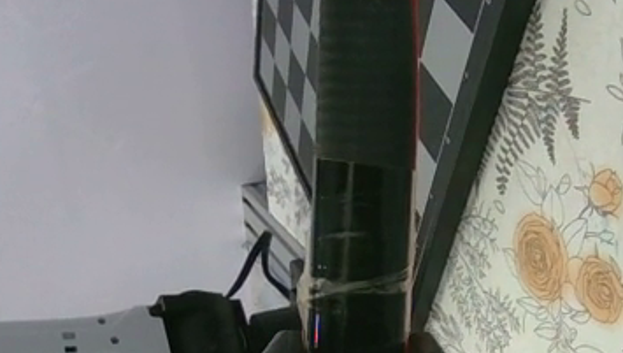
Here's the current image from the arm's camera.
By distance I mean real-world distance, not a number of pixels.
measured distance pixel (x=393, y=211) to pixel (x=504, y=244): 245 mm
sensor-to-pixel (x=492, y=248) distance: 365 mm
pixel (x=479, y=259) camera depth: 377 mm
